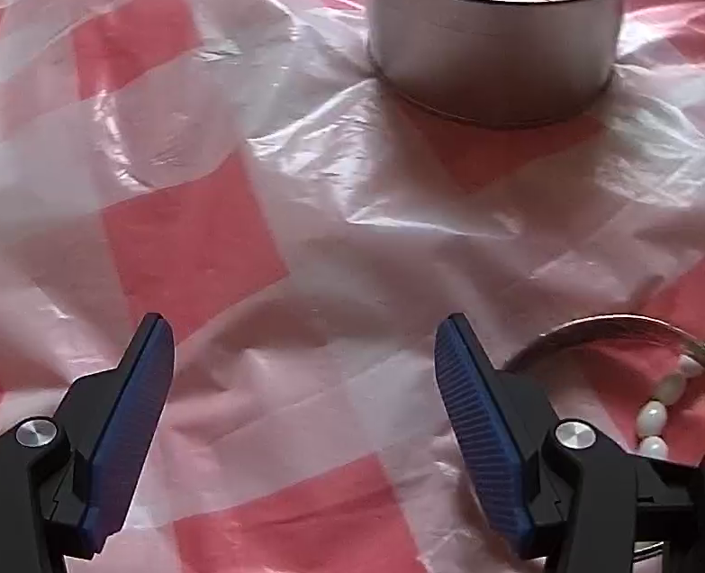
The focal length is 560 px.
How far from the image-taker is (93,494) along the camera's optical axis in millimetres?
72

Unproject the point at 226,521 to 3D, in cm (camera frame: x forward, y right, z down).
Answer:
(13.2, -3.0, 6.1)

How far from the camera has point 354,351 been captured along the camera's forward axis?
5.85 inches

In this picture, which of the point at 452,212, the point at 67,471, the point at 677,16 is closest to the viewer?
the point at 67,471

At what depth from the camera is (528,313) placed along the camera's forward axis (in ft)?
0.460

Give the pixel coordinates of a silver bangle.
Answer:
(619, 333)

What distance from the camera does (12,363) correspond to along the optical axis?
0.522 ft

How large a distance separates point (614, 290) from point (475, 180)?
53 millimetres

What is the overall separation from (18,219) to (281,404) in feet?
0.383

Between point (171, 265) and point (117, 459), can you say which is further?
point (171, 265)

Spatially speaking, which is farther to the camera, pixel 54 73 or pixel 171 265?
pixel 54 73

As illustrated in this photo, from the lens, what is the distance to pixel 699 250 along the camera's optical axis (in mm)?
136

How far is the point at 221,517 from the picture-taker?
0.132 metres

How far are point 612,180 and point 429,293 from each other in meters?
0.066

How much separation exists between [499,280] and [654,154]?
68 millimetres

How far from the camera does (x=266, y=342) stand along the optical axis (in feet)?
0.505

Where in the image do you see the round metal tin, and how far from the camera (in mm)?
[493,22], 139 mm

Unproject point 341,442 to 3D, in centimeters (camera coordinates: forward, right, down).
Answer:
(13.9, -0.2, 4.0)

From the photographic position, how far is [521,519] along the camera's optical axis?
0.073 meters
